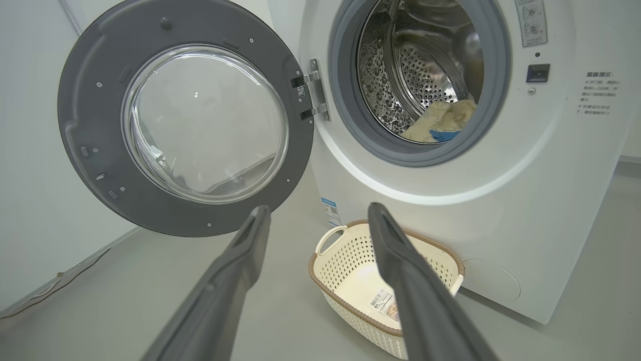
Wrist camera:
### Given pixel column 164, row 20 and pixel column 455, row 77, return the one closer to the camera.
It looks like pixel column 164, row 20 is nearer.

### Which one's nearer, pixel column 241, row 18 or pixel column 425, row 225?
Pixel column 241, row 18 is closer.

### What's the depth of pixel column 204, row 181 in this frame, in m?
I'd say 0.444 m.

### Distance of pixel column 568, row 173 from the lens, in m?
Its depth is about 0.286 m.

